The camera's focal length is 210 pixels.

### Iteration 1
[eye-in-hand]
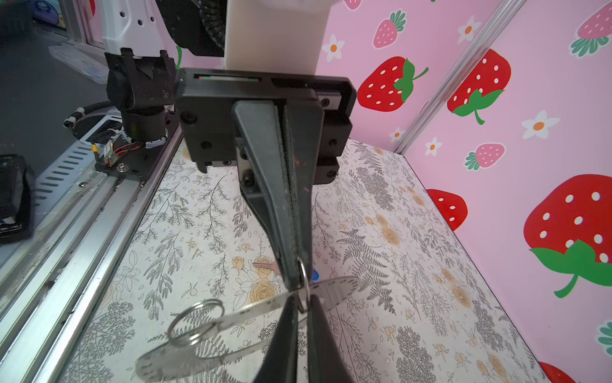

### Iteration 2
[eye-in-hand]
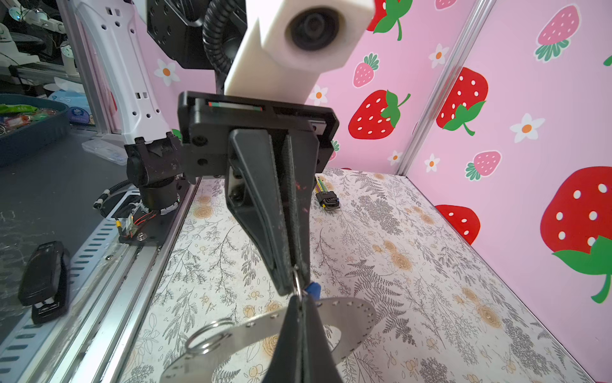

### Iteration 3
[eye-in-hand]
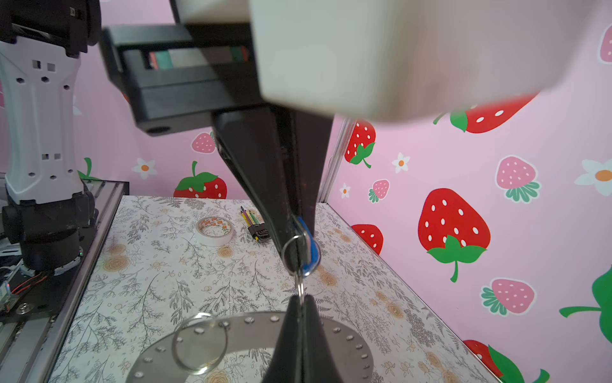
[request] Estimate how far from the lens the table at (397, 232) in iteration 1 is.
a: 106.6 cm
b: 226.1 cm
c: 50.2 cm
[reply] c
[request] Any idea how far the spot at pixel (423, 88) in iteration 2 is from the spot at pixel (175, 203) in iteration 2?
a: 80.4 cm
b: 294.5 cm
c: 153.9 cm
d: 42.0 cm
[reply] a
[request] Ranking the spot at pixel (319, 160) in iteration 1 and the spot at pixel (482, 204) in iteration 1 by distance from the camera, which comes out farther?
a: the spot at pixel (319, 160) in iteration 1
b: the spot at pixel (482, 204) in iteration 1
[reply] b
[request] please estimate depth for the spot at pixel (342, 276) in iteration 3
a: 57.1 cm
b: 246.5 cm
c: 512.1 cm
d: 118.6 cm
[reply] a
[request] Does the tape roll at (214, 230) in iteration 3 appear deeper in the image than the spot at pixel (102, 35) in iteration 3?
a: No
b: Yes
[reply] b
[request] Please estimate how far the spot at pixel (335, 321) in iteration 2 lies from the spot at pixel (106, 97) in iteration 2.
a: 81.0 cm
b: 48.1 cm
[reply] a
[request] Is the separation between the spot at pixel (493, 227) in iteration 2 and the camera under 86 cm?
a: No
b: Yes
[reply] b
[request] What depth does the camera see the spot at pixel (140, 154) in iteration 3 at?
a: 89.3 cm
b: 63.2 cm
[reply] b
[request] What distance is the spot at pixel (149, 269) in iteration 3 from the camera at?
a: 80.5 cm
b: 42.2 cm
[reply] b
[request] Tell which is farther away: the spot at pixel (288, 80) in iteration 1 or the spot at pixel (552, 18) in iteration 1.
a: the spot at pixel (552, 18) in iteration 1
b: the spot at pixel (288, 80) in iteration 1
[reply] a
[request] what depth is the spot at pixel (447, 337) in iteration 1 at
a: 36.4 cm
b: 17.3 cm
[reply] a
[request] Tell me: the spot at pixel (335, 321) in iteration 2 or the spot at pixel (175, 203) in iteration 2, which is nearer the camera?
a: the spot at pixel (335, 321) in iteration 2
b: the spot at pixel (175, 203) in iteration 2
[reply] a
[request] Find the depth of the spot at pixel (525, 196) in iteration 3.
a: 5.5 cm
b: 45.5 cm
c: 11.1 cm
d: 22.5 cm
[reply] b
